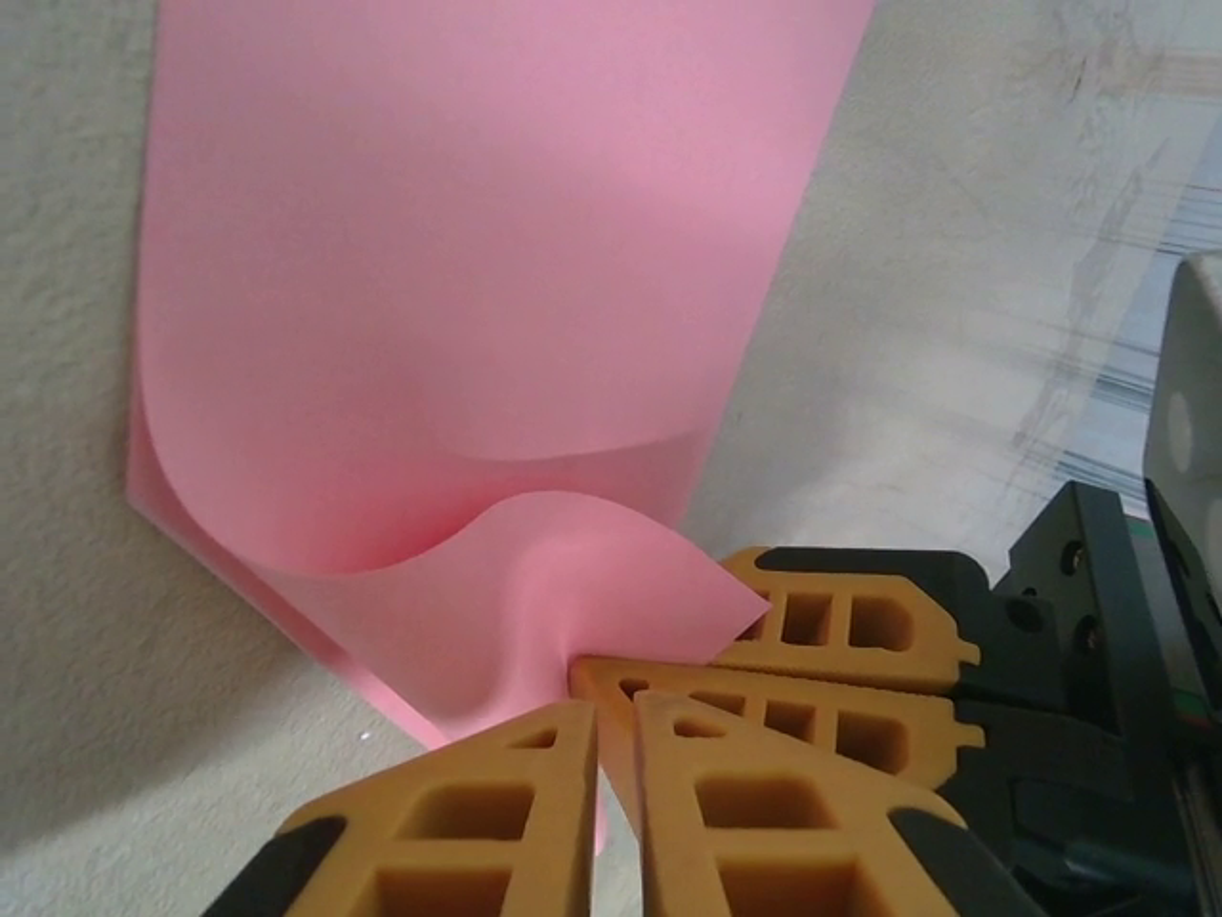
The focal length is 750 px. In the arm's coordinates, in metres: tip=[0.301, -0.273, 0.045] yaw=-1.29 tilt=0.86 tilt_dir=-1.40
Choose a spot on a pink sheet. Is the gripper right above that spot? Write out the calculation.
Pink sheet: at (461, 243)
Where the gripper would land: (500, 646)
Gap right in the image ≈ 0.004 m
Gap up in the image ≈ 0.054 m
Image right, in the arm's axes = (cos(yaw), sin(yaw)) = (cos(-1.29), sin(-1.29)) = (0.277, -0.961)
Image up, in the arm's axes = (-sin(yaw), cos(yaw)) = (0.961, 0.277)
Move = gap right × image right + gap up × image up = 0.004 × (0.277, -0.961) + 0.054 × (0.961, 0.277) = (0.053, 0.011) m
Goal = tip + move = (0.301, -0.273) + (0.053, 0.011) = (0.354, -0.262) m
Length of the move = √(0.053² + 0.011²) = 0.054 m
Lined up (within 0.02 m)? 0.054 ≥ 0.02, so no
